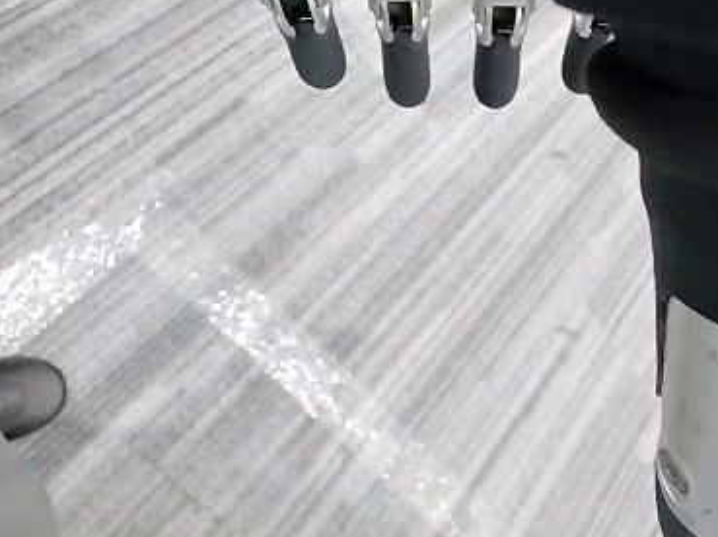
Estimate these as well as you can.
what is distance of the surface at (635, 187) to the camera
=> Around 81 cm.
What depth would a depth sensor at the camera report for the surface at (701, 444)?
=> Roughly 8 cm from the viewpoint.
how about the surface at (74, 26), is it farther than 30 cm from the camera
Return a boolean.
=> true
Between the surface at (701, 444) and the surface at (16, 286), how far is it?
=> Close to 58 cm.
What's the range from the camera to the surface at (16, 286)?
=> Approximately 55 cm.
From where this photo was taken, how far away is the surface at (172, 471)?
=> It's about 58 cm away.
